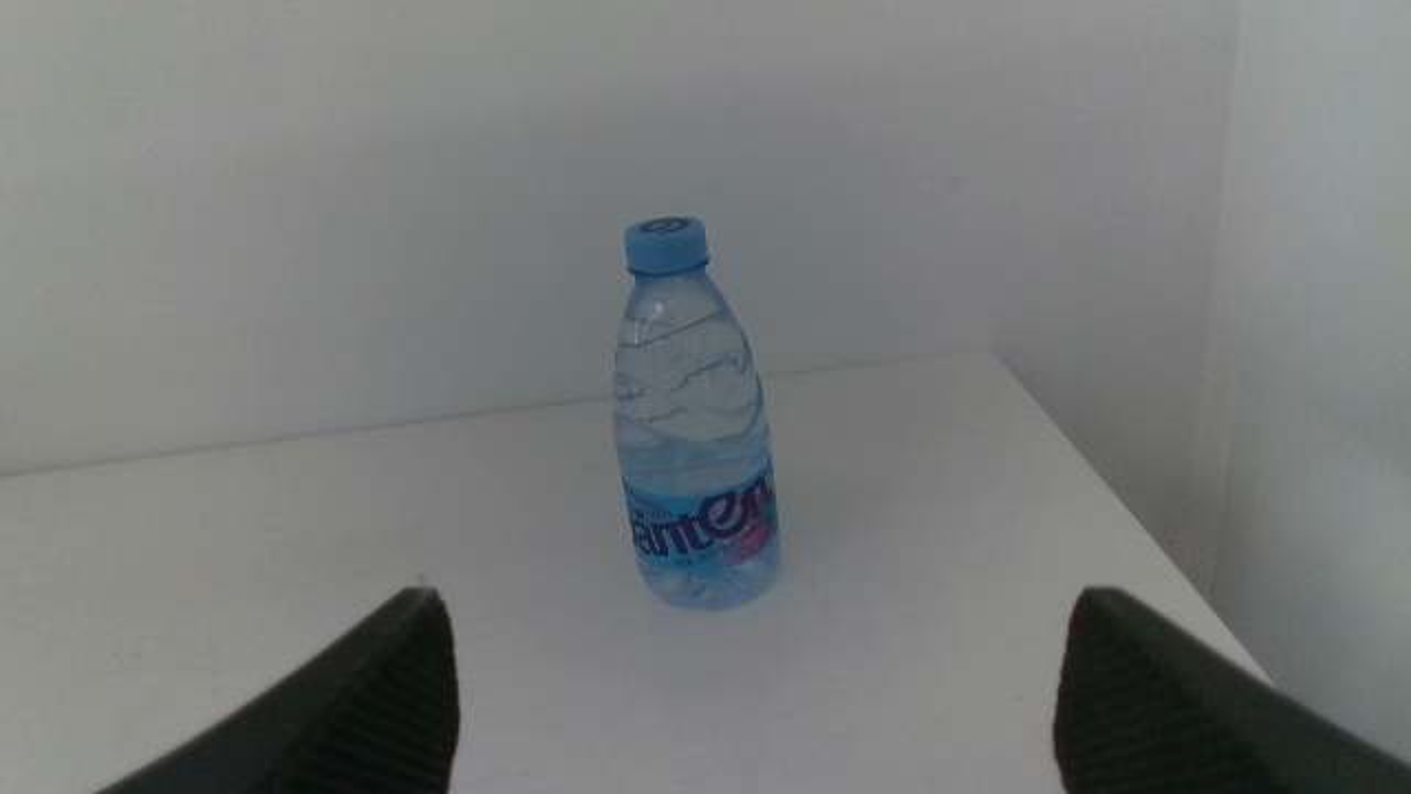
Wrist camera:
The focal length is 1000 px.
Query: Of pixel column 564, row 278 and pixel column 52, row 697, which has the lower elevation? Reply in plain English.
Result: It's pixel column 52, row 697.
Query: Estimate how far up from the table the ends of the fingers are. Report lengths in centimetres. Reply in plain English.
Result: I'd estimate 18.7 centimeters.
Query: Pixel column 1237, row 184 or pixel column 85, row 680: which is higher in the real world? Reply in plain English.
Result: Pixel column 1237, row 184 is higher.
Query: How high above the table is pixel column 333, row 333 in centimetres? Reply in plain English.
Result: It's 6.5 centimeters up.
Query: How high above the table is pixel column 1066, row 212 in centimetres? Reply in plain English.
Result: It's 9.1 centimeters up.
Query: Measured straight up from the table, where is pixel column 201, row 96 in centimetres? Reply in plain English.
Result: It's 21.4 centimeters up.
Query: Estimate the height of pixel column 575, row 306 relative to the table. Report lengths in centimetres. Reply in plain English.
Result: It's 6.5 centimeters up.
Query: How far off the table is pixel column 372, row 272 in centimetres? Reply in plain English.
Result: It's 10.1 centimeters up.
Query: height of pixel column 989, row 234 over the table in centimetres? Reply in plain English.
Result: It's 8.2 centimeters up.
